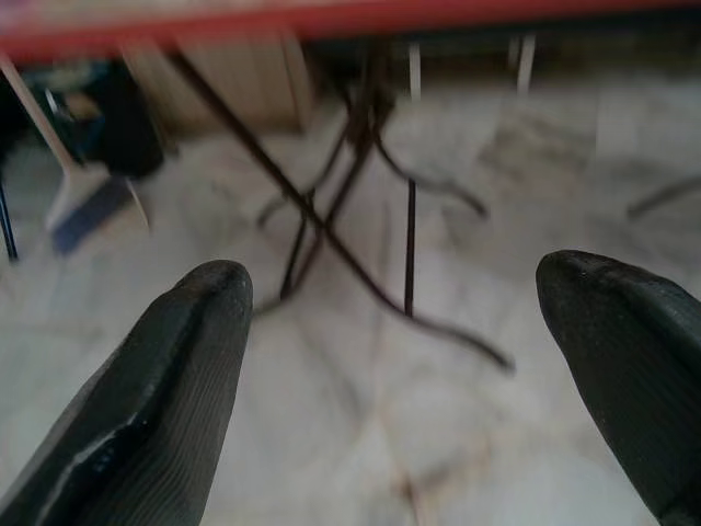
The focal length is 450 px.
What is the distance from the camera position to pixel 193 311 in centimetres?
7.1

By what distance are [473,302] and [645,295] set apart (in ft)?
3.24

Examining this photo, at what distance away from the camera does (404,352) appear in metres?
0.95

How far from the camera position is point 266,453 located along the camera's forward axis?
0.85 metres

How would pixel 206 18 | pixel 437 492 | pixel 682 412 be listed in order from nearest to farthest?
pixel 682 412 < pixel 206 18 < pixel 437 492

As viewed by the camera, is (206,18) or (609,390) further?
(206,18)

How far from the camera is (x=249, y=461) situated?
0.84 meters

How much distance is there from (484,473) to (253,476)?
0.42 metres

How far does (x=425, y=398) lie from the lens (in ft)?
2.87

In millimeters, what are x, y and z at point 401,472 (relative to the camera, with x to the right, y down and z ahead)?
(93, 391, 783)

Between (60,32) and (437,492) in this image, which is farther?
(437,492)

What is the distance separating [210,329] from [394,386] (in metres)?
0.88

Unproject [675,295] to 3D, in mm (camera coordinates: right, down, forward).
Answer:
(52, 6, 69)

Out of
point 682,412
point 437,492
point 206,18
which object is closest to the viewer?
point 682,412

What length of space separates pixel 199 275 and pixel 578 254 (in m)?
0.08

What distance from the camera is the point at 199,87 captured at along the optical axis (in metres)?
0.52

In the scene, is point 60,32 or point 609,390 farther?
point 60,32

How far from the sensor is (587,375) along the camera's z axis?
84mm

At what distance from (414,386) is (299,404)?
0.786 ft

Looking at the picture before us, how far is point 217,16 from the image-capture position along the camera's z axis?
283 mm

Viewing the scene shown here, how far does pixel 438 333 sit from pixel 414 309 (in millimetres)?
89

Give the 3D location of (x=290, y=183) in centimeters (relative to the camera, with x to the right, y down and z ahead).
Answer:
(-9.0, -11.0, 67.0)

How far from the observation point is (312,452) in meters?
0.83
